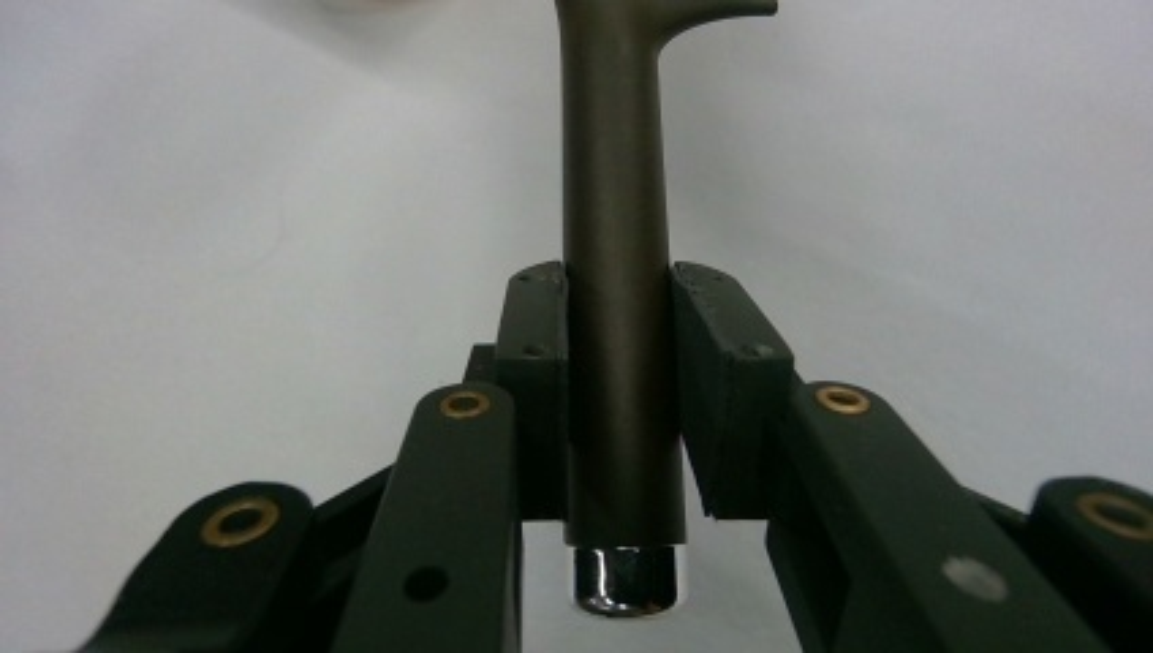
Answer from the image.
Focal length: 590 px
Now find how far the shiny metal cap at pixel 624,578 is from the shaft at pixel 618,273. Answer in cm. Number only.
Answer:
4.6
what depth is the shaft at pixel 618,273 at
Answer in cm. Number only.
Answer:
9.5
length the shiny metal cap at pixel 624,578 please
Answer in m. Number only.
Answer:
0.015
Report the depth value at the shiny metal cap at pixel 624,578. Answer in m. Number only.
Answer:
0.086
